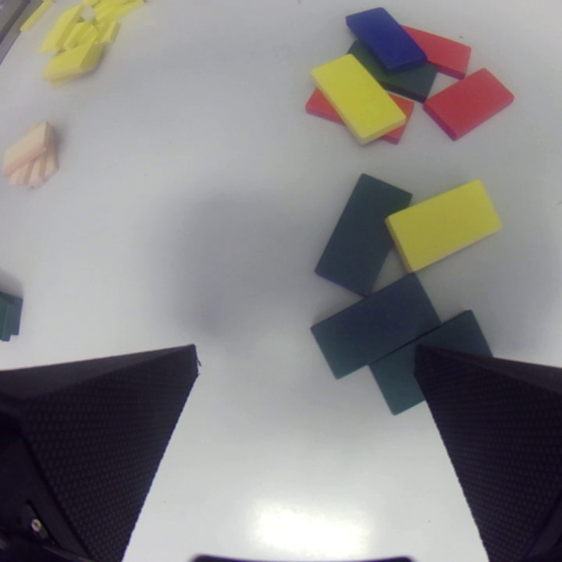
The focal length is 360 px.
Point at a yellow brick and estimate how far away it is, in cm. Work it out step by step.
Location: (442, 224)
Endpoints: (431, 197), (456, 251)
Size in the image = √((456 - 431)² + (251 - 197)²) = 60 px
Actual size ≈ 2.1 cm
Depth = focal length · actual size / size in the image = 360 · 2.1 / 60 = 12.6 cm
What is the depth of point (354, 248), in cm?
12.7
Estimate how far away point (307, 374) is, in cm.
12.6
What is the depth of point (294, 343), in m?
0.129
